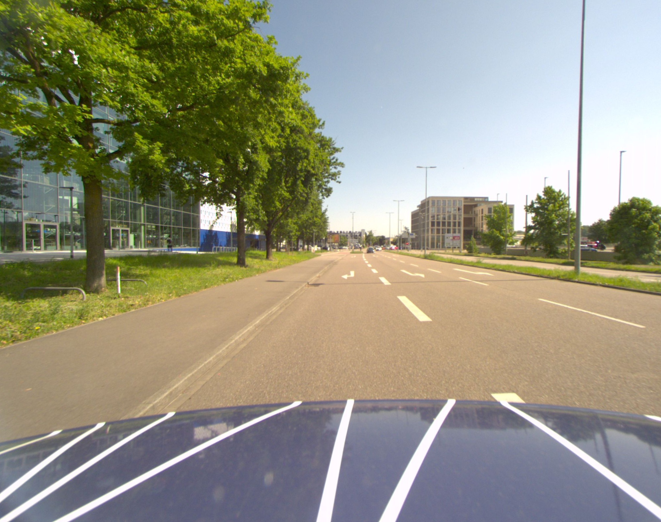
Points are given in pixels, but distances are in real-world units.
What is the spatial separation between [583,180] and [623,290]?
5233 mm

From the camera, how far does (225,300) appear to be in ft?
30.3

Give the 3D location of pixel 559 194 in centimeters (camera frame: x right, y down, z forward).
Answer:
(3215, -929, 3930)

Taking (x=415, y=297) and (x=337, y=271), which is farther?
(x=337, y=271)

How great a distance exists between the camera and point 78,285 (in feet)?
35.3

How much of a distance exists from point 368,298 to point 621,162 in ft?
151

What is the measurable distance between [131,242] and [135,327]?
1301 inches

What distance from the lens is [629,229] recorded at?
2688 centimetres

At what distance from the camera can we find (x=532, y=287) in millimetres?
10771

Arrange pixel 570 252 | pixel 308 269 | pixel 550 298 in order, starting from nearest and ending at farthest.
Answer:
pixel 550 298
pixel 308 269
pixel 570 252

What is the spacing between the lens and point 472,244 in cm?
7039

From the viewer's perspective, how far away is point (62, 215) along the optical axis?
26.0m

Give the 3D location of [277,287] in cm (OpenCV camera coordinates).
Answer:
(-203, 104, 1202)

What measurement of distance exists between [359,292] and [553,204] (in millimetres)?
41230

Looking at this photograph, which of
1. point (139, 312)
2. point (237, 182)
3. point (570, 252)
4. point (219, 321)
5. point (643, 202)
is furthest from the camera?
point (570, 252)

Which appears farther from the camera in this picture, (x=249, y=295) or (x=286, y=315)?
(x=249, y=295)

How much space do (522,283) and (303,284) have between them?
9.28 m

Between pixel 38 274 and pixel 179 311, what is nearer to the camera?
pixel 179 311

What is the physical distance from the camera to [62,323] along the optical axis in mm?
6215

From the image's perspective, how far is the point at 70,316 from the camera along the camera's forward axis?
22.4 ft

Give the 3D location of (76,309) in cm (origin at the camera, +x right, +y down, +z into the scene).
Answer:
(-613, 116, 781)

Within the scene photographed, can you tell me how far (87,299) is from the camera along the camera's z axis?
8.81 m

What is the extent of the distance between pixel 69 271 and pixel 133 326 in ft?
28.7
